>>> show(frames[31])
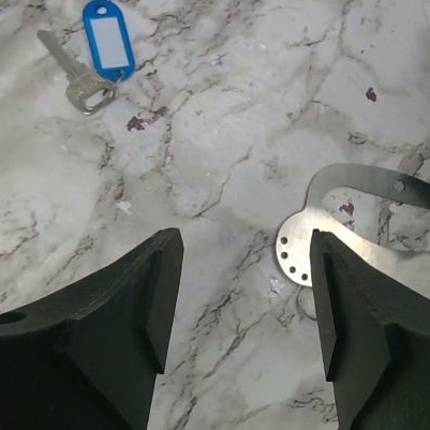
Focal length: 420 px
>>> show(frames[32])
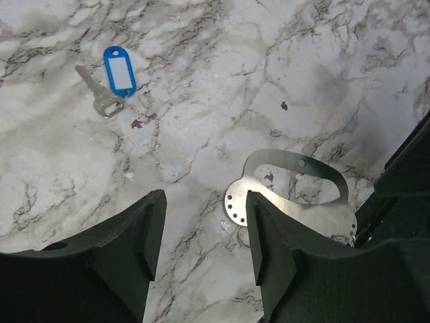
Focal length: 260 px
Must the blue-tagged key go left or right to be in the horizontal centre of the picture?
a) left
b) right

b

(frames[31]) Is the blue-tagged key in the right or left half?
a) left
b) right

a

